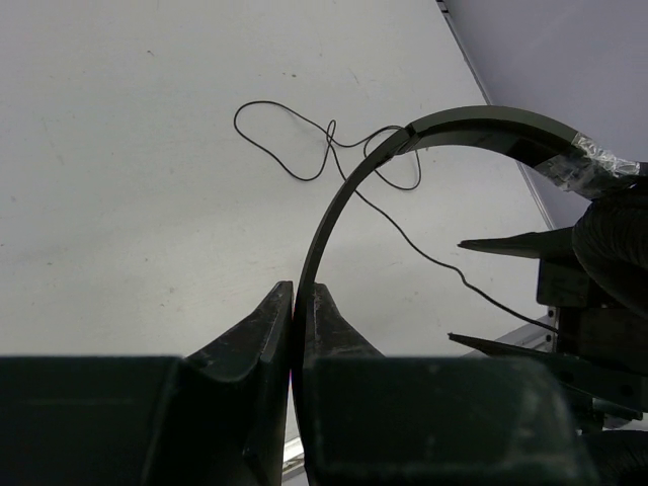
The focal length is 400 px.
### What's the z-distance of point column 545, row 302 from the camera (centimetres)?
32.2 centimetres

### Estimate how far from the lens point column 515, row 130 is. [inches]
5.4 inches

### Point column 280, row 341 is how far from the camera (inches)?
3.8 inches

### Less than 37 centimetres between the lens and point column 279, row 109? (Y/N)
N

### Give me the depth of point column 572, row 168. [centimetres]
14.2 centimetres

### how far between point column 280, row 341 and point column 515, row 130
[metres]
0.108 metres

